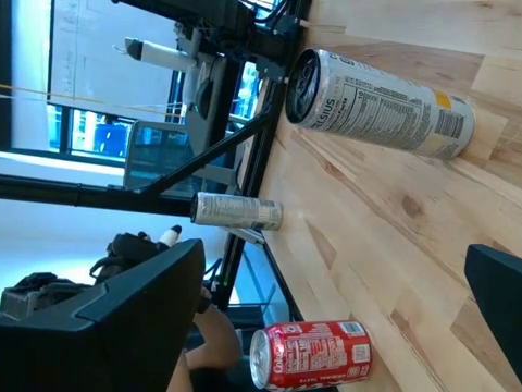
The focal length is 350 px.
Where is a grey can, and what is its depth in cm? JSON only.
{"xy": [350, 101], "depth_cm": 24.9}
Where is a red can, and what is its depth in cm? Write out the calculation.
Location: (309, 355)
Opposite edges: (250, 358), (370, 353)
Size in the image = sqrt((370 - 250)^2 + (358 - 353)^2) = 120 px
Actual size: about 12.9 cm
Depth = focal length * actual size / size in the image = 350 * 12.9 / 120 = 37.6 cm
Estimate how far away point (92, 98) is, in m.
2.65
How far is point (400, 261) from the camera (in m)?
0.37
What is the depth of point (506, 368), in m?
0.26
